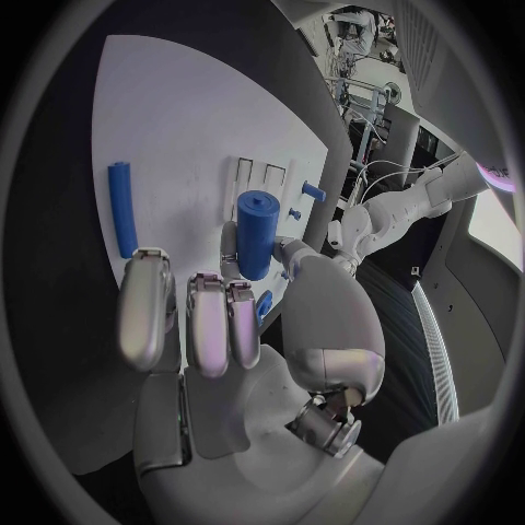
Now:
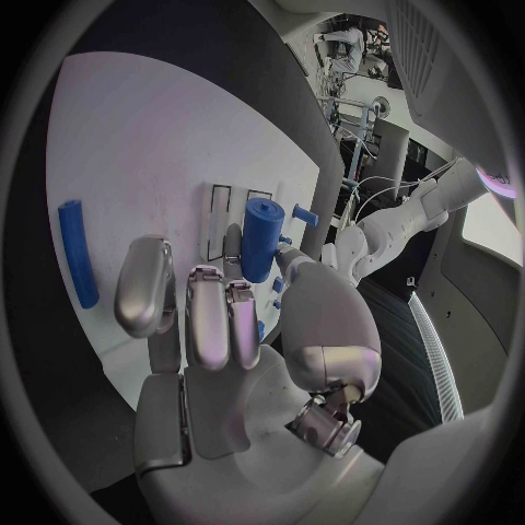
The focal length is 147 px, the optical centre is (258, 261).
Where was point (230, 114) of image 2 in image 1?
[252, 98]
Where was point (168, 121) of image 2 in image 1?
[203, 103]
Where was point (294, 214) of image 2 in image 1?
[303, 190]
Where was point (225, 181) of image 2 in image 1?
[248, 155]
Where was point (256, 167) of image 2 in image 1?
[272, 146]
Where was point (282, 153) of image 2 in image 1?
[295, 134]
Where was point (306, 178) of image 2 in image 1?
[316, 157]
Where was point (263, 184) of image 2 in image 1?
[278, 160]
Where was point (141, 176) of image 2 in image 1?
[180, 147]
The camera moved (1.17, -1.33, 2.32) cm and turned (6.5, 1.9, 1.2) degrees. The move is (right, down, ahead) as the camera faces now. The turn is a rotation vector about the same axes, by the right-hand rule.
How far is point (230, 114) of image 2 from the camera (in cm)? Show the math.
Match in image 1: (252, 98)
Lens distortion: too large to triangulate
Depth by eye ≈ 10.3 cm
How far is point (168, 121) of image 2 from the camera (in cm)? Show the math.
Match in image 1: (203, 103)
Lens distortion: too large to triangulate
Depth by eye ≈ 7.0 cm
